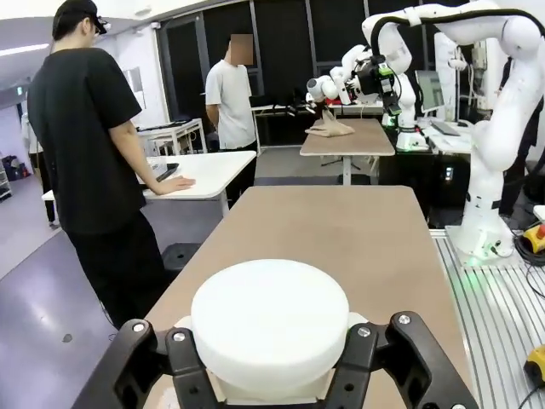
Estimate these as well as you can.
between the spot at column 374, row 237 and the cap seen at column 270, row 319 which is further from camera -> spot at column 374, row 237
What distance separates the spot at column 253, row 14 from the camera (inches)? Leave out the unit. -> 164.6
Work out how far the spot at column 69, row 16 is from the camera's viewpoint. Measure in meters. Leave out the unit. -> 0.787
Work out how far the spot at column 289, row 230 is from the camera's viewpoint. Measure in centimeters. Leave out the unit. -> 83.3
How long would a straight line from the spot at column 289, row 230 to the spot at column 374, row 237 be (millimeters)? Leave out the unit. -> 226
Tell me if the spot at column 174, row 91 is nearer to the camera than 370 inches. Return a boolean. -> true
